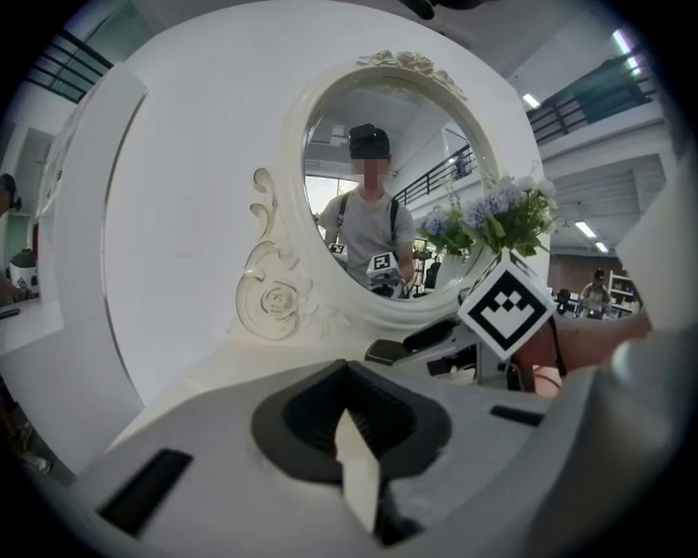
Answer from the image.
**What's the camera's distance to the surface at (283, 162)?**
I'd estimate 23.4 cm.

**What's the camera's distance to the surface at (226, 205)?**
I'd estimate 23.5 cm.

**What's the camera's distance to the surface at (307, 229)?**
I'd estimate 25.9 cm.

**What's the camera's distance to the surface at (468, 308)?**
I'd estimate 12.5 cm.

